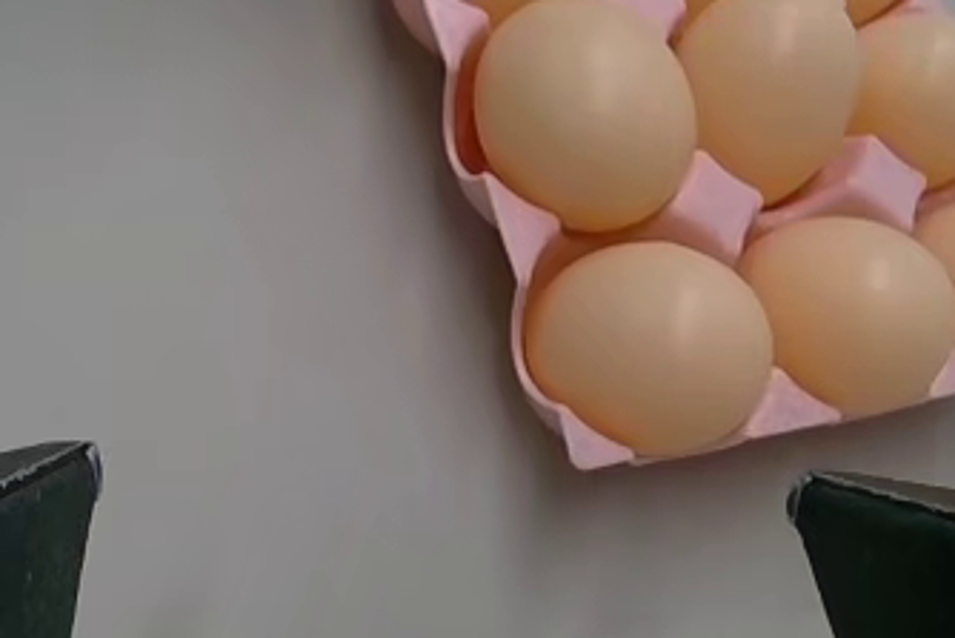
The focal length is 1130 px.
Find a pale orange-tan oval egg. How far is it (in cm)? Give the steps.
Position in the image: (859, 301)
Edges: (822, 217), (896, 403)
Span in the image = √((896 - 822)² + (403 - 217)²) = 200 px
True span ≈ 3.9 cm
Distance = focal length × true span / span in the image = 1130 × 3.9 / 200 = 22.0 cm
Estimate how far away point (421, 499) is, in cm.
22.3
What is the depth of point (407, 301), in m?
0.245
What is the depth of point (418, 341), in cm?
24.1
